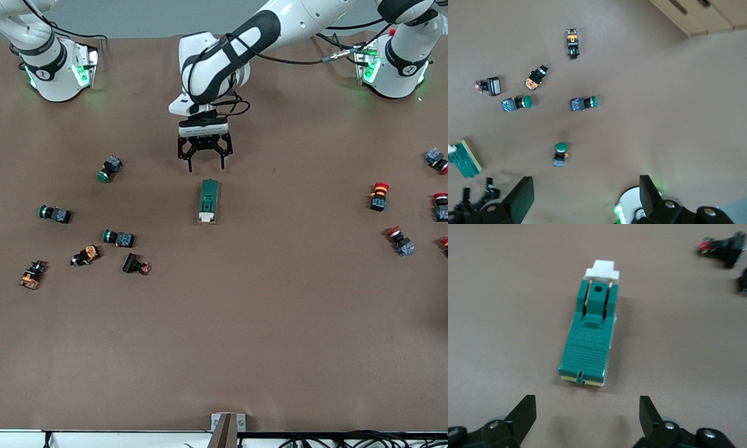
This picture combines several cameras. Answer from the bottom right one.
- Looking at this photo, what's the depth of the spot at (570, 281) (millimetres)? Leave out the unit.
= 265
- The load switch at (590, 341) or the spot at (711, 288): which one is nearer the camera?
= load switch at (590, 341)
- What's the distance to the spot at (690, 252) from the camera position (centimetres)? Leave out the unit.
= 31.1
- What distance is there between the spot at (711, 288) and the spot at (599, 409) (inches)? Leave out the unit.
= 9.4
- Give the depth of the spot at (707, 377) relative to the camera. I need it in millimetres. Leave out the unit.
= 197
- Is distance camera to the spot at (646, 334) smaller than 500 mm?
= yes
